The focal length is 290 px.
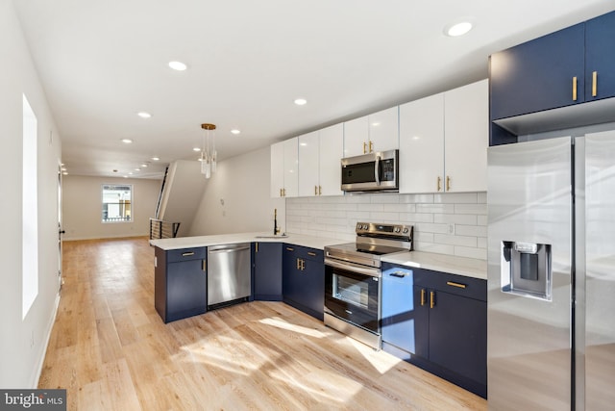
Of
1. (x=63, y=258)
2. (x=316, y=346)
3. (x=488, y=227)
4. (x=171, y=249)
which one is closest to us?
(x=488, y=227)

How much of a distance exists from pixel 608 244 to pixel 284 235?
362cm

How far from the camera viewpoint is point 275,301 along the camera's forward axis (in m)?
4.11

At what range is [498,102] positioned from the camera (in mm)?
1980

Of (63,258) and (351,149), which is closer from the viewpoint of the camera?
(351,149)

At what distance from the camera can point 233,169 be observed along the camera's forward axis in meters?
6.54

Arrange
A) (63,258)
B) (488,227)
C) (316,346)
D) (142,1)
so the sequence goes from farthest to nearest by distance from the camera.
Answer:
(63,258) > (316,346) > (488,227) > (142,1)

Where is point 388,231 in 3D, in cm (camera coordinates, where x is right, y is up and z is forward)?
(92, -29, 328)

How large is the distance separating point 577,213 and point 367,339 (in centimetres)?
198

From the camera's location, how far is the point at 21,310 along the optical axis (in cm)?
185

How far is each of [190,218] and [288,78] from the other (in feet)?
24.0

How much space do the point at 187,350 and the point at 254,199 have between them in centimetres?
335

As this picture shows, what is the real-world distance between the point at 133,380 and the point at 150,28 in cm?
256

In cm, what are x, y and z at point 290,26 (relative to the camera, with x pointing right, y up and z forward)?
(-10, 109, 177)

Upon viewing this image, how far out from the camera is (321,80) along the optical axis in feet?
8.34

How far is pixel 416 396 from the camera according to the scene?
2135 mm

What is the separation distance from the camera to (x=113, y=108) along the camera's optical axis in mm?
3270

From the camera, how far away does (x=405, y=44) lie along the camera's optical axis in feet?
6.43

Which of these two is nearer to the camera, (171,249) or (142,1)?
(142,1)

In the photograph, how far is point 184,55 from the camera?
211cm

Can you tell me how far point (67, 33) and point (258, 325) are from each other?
9.96 feet

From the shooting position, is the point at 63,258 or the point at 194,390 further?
the point at 63,258

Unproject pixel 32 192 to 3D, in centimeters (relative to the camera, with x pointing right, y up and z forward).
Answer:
(-228, 10, 239)
